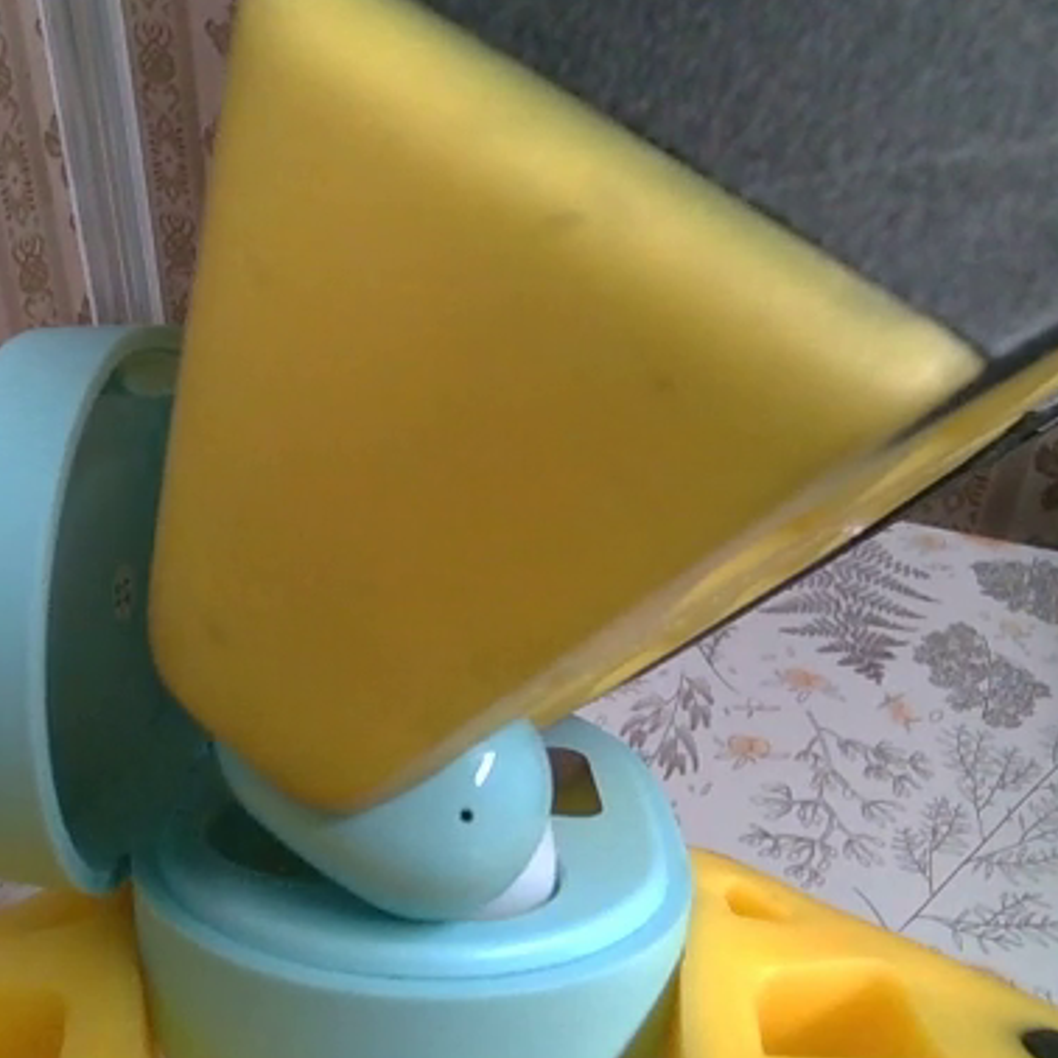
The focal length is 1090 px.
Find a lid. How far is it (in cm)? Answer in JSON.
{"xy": [37, 502], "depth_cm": 6.1}
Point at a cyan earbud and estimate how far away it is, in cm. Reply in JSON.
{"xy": [454, 846], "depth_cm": 6.1}
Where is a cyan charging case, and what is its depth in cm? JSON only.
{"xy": [373, 1048], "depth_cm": 6.4}
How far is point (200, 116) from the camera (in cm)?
77.2
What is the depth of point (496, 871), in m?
0.063
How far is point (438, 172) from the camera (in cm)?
4.0
